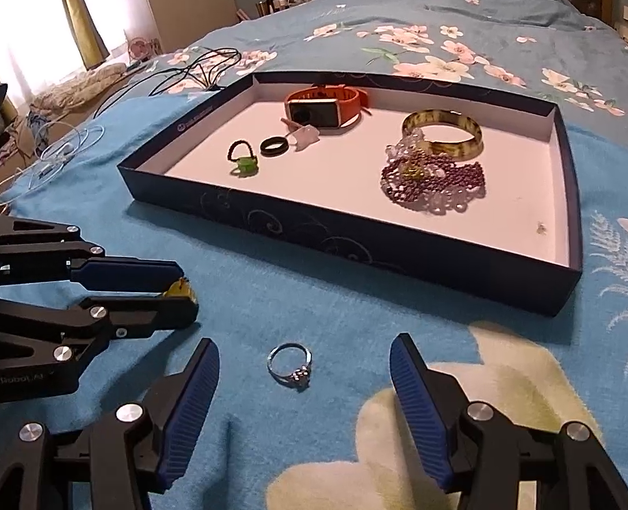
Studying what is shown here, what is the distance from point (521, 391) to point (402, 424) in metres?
0.050

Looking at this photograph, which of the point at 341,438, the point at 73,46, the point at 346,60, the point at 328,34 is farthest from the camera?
the point at 73,46

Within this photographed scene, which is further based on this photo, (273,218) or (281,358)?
(273,218)

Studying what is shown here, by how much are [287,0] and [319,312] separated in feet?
8.706

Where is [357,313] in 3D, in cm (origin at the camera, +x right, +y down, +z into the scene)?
(2.0, 2.6, 15.7)

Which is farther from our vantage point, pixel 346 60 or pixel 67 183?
pixel 346 60

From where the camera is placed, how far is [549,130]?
22.6 centimetres

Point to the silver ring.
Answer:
[291, 365]

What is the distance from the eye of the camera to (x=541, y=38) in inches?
30.50

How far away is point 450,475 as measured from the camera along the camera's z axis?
61mm

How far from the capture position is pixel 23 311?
0.101 metres

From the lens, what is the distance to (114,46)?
2.025 metres

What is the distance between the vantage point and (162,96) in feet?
1.447

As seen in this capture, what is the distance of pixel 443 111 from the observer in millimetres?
258

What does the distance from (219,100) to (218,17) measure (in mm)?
2728

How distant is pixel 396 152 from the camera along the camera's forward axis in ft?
0.751

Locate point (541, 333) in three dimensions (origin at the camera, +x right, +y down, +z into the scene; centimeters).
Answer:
(10.1, 3.4, 13.1)

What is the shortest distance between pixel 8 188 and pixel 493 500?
0.571m
